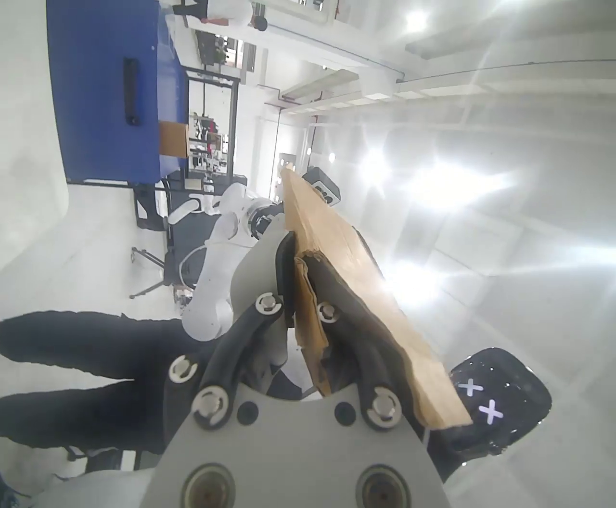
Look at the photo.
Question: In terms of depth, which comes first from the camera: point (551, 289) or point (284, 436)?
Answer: Point (284, 436).

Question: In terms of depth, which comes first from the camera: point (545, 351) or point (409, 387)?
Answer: Point (409, 387).

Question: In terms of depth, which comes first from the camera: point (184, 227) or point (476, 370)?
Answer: Point (476, 370).

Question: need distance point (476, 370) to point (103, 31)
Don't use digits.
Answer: Forty-one inches.

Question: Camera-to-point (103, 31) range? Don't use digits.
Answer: Seventeen inches.

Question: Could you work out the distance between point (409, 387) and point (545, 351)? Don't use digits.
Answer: One hundred ninety-five inches.

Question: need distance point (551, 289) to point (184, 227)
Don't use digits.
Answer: Two hundred thirty-three inches.

